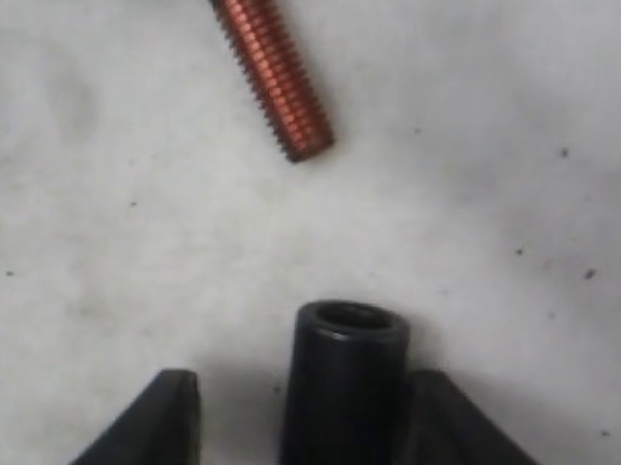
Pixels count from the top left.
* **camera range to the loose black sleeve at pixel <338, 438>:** 4.4 inches
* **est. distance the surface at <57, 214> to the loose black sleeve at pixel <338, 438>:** 2.5 inches
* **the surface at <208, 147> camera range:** 4.9 inches
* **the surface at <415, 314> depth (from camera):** 4.9 inches
